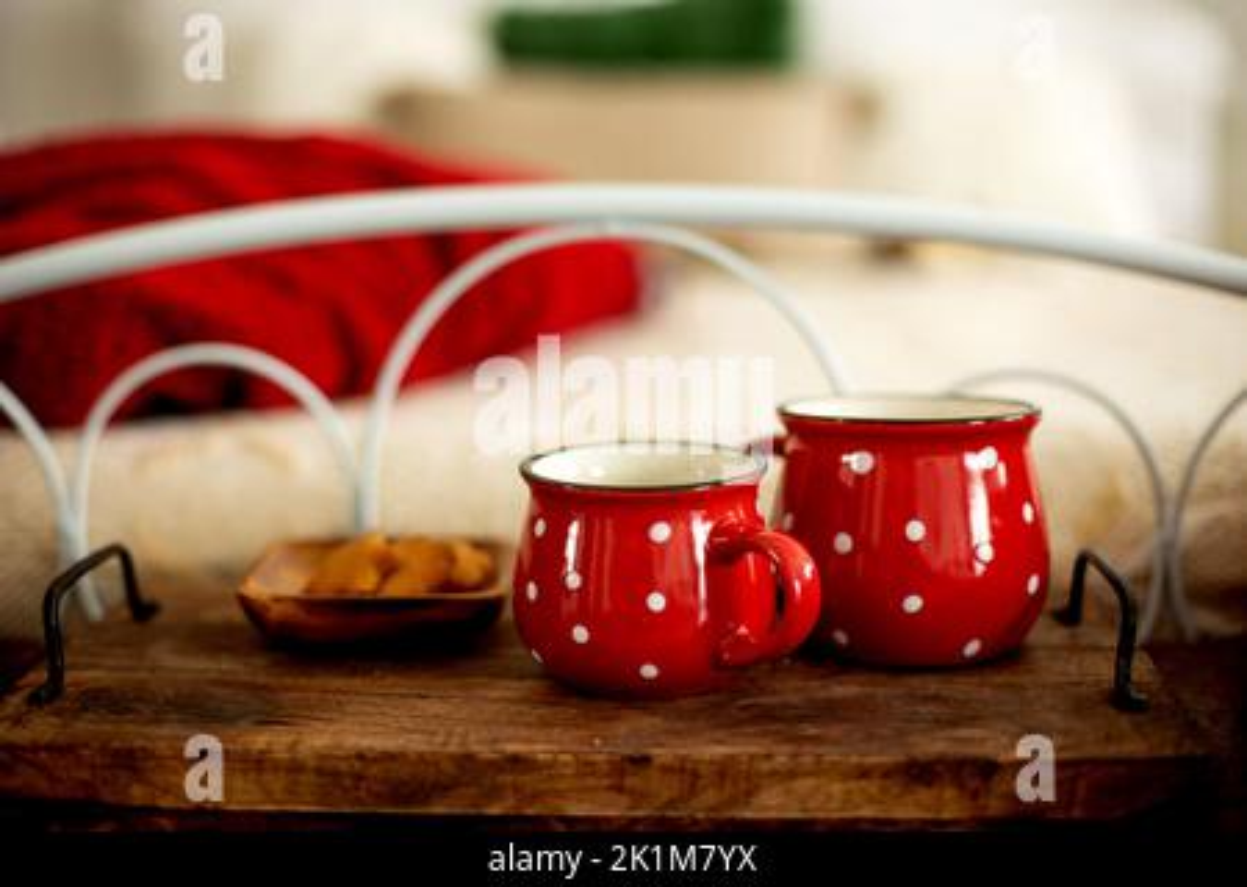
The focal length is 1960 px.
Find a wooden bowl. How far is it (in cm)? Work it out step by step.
Position in the image: (358, 611)
Edge pixels: (239, 597), (500, 611)
Apparent size = √((500 - 239)² + (611 - 597)²) = 261 px
True size ≈ 10.7 cm
Depth = focal length · true size / apparent size = 1960 · 10.7 / 261 = 80.4 cm
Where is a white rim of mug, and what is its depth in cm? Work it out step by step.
Position in the image: (968, 417)
Edge pixels: (780, 408), (1040, 411)
Apparent size = √((1040 - 780)² + (411 - 408)²) = 260 px
True size ≈ 10.9 cm
Depth = focal length · true size / apparent size = 1960 · 10.9 / 260 = 82.2 cm
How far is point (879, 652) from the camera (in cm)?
77.8
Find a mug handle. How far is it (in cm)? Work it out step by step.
Position in the image: (788, 583)
Edge pixels: (760, 525), (777, 658)
Apparent size = √((777 - 760)² + (658 - 525)²) = 134 px
True size ≈ 5.0 cm
Depth = focal length · true size / apparent size = 1960 · 5.0 / 134 = 73.1 cm
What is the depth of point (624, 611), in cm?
73.1
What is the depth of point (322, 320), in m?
1.15
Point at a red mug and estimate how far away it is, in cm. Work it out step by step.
Position in the image: (655, 569)
Edge pixels: (519, 544), (816, 600)
Apparent size = √((816 - 519)² + (600 - 544)²) = 302 px
True size ≈ 11.3 cm
Depth = focal length · true size / apparent size = 1960 · 11.3 / 302 = 73.3 cm
